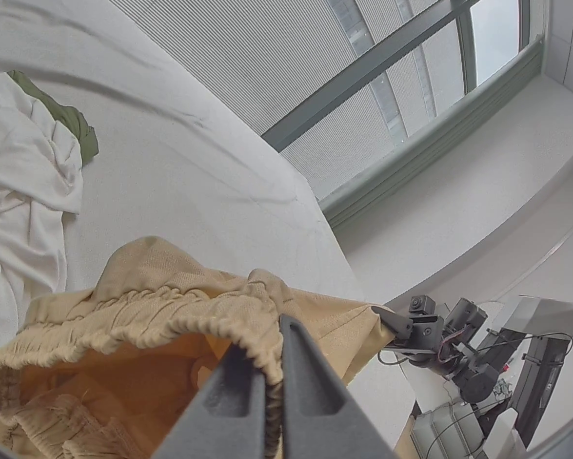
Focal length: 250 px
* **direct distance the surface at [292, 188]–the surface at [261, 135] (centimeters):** 50.1
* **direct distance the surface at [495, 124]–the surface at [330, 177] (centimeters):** 161.1
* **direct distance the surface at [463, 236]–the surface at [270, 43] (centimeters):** 191.7
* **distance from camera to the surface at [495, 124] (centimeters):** 174.3
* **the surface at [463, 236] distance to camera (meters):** 1.785
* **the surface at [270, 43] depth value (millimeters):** 1044
